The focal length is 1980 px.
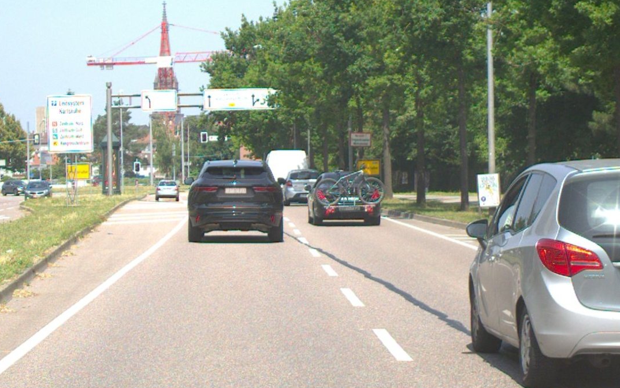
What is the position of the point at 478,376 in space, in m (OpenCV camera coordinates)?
(1.24, 1.33, 14.69)

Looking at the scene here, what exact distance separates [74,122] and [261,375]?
185 feet

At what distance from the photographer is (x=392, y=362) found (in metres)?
15.7

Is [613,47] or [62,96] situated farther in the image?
[62,96]

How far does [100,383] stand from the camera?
13.9m

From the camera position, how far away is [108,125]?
70.3 metres

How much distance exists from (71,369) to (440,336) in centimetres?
444

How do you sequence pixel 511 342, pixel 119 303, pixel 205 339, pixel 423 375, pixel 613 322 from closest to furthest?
1. pixel 613 322
2. pixel 423 375
3. pixel 511 342
4. pixel 205 339
5. pixel 119 303

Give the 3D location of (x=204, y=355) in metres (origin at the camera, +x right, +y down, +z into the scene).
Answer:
(-0.85, 1.30, 15.99)

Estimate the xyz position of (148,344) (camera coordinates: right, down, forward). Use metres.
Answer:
(-1.38, 1.27, 16.80)

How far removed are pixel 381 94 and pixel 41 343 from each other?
208ft

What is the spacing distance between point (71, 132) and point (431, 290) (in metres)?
46.9

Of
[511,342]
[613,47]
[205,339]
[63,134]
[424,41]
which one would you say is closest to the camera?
[511,342]

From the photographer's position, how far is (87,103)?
70.3 m

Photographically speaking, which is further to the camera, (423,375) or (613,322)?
(423,375)

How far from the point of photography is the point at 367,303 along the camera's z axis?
22003 millimetres

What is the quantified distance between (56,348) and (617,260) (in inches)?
215

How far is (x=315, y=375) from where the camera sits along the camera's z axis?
1460 cm

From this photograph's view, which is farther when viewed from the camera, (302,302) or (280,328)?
(302,302)

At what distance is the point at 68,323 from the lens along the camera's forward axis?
18897 millimetres

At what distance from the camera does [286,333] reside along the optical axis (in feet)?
59.7

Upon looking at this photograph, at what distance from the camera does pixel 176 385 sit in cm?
1384

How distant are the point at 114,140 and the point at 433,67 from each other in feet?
41.3
